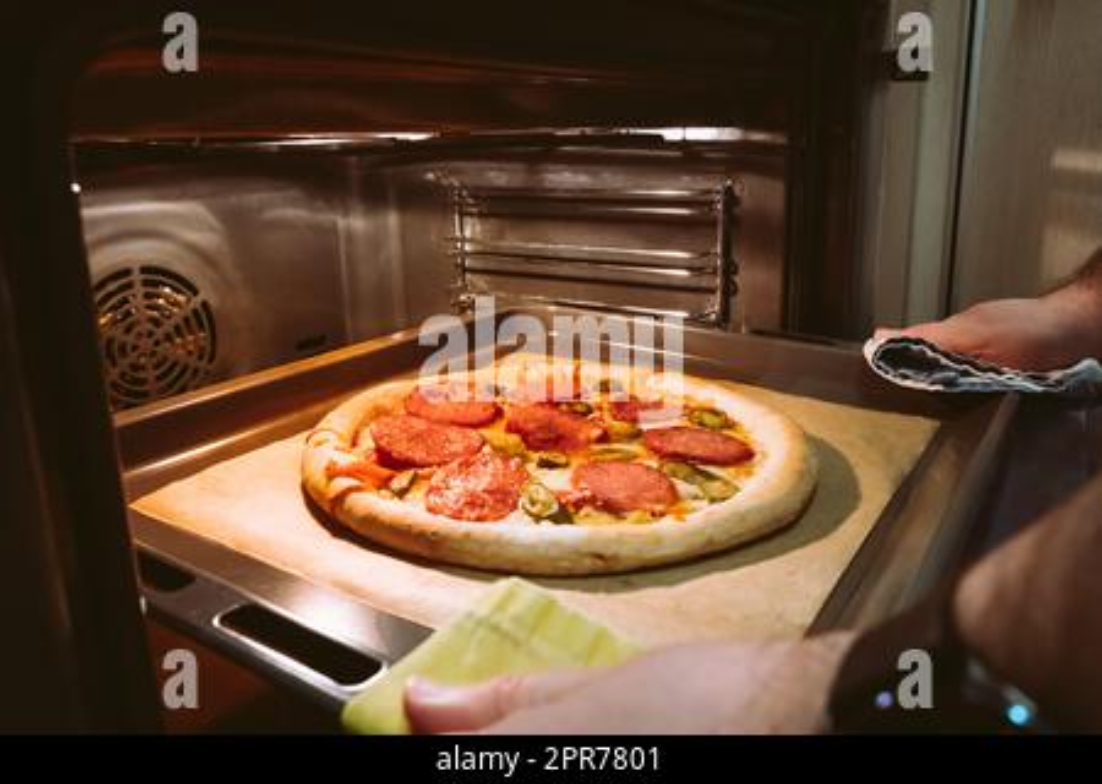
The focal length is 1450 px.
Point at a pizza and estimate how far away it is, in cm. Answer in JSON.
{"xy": [557, 466], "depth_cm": 89.1}
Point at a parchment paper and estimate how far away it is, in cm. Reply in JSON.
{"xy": [635, 599], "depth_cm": 75.2}
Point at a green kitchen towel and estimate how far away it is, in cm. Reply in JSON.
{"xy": [491, 650], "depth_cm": 62.8}
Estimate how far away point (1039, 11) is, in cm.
111.5
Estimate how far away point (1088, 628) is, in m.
0.49
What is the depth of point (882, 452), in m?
0.92
